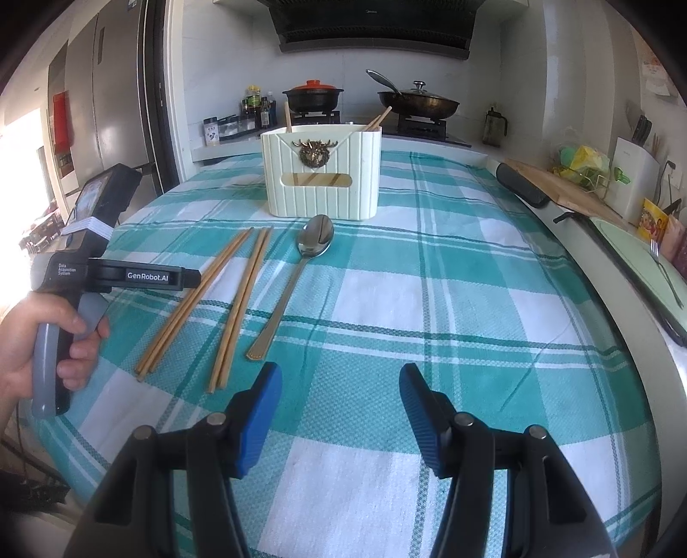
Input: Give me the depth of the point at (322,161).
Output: 11.9 inches.
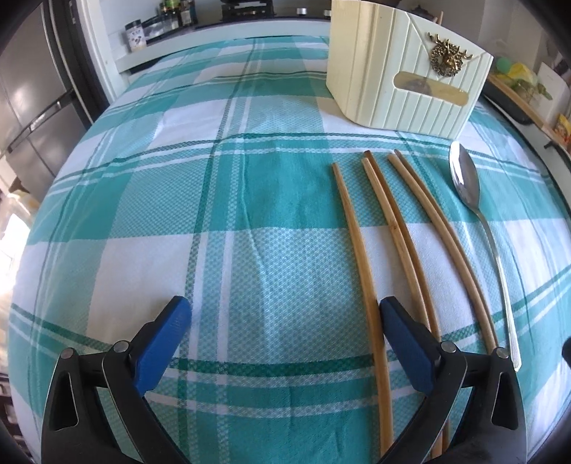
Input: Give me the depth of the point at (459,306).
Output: 4.1 inches.
